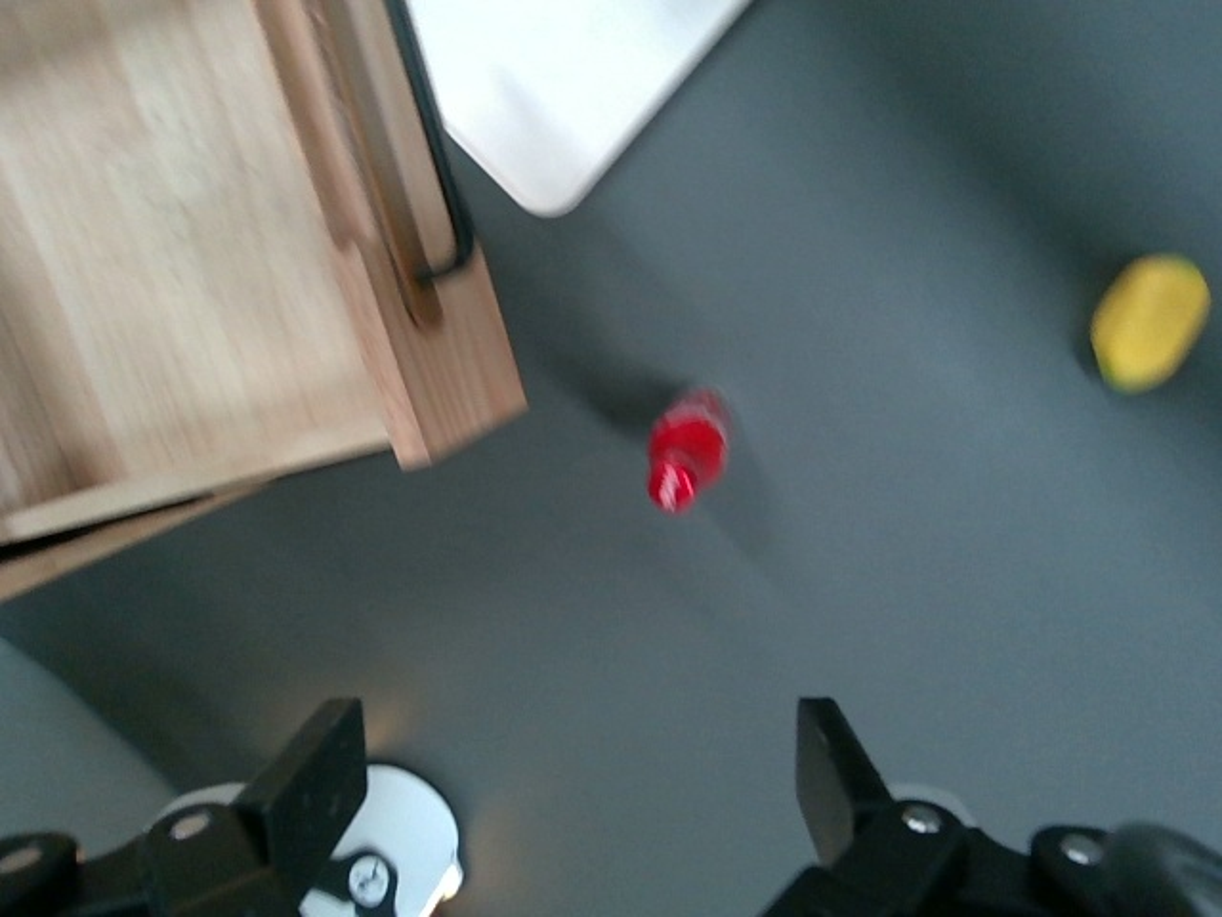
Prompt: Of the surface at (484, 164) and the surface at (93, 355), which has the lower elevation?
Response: surface at (484, 164)

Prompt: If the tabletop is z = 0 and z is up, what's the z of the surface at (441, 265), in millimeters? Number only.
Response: 259

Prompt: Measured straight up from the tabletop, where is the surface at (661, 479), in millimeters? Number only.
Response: 182

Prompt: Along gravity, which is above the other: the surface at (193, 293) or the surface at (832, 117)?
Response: surface at (193, 293)

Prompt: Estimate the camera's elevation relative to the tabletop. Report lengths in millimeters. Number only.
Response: 590

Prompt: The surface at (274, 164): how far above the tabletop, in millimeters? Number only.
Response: 212

